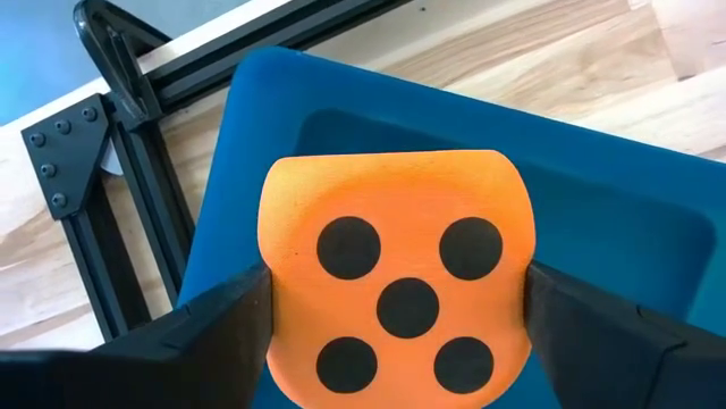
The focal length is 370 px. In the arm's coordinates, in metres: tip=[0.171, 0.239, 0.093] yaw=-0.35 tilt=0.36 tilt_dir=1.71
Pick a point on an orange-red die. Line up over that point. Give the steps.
Orange-red die: at (397, 297)
Spot straight below the gripper: (400, 271)
Gap right in the image ≈ 0.001 m
Gap up in the image ≈ -0.003 m
Image right, in the arm's axes = (cos(yaw), sin(yaw)) = (cos(-0.35), sin(-0.35)) = (0.939, -0.343)
Image up, in the arm's axes = (-sin(yaw), cos(yaw)) = (0.343, 0.939)
Move = gap right × image right + gap up × image up = 0.001 × (0.939, -0.343) + (-0.003) × (0.343, 0.939) = (0.000, -0.003) m
Target = tip + move = (0.171, 0.239) + (0.000, -0.003) = (0.171, 0.236) m
Length of the move = √(0.000² + (-0.003)²) = 0.003 m
Lined up before moving (within 0.02 m)? 0.003 < 0.02, so yes
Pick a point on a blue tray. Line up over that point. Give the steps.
Blue tray: at (590, 193)
Spot straight below the gripper: (400, 271)
Gap right in the image ≈ 0.094 m
Gap up in the image ≈ 0.024 m
Image right, in the arm's axes = (cos(yaw), sin(yaw)) = (cos(-0.35), sin(-0.35)) = (0.939, -0.343)
Image up, in the arm's axes = (-sin(yaw), cos(yaw)) = (0.343, 0.939)
Move = gap right × image right + gap up × image up = 0.094 × (0.939, -0.343) + 0.024 × (0.343, 0.939) = (0.096, -0.010) m
Target = tip + move = (0.171, 0.239) + (0.096, -0.010) = (0.267, 0.229) m
Length of the move = √(0.096² + (-0.010)²) = 0.097 m
Lined up before moving (within 0.02 m)? 0.097 ≥ 0.02, so no
